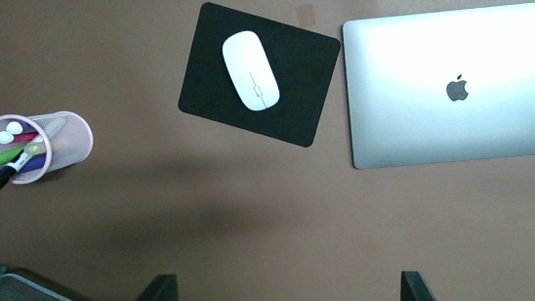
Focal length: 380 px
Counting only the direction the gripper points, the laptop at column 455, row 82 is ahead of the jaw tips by 38 centimeters.
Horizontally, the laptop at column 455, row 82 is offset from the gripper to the right.
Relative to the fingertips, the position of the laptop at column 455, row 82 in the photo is higher.
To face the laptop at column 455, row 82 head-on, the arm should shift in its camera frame up.
